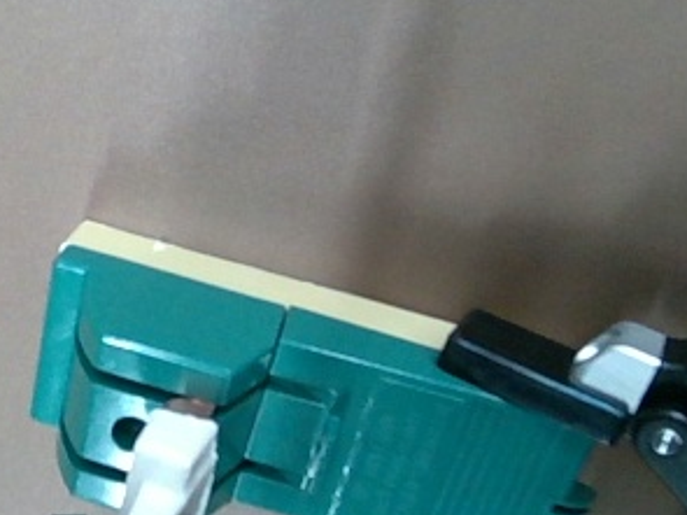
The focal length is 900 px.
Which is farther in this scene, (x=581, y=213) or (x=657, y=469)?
(x=581, y=213)

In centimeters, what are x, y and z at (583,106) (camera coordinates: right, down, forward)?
(4.8, -3.1, 19.4)

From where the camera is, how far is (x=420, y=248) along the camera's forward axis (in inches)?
8.14

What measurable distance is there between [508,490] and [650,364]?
0.131ft

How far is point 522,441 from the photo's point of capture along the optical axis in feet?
0.626

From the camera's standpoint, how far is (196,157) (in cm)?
20.2

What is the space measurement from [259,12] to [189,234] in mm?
53

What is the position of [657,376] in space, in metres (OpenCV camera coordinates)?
(0.057, 0.022, 0.178)

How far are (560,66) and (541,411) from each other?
2.73 inches

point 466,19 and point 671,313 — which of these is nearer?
point 466,19

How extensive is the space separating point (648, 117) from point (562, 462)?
0.072 meters

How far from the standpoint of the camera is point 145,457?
0.502 ft

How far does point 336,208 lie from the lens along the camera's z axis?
0.204 metres

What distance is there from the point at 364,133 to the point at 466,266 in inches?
1.49

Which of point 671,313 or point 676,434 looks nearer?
point 676,434

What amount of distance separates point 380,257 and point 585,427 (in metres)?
0.056

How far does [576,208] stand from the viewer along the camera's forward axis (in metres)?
0.202

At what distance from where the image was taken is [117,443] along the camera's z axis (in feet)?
0.582

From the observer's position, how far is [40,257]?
213mm

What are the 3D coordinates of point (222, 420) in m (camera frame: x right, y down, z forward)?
(-0.024, 0.032, 0.176)

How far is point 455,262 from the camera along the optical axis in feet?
0.680
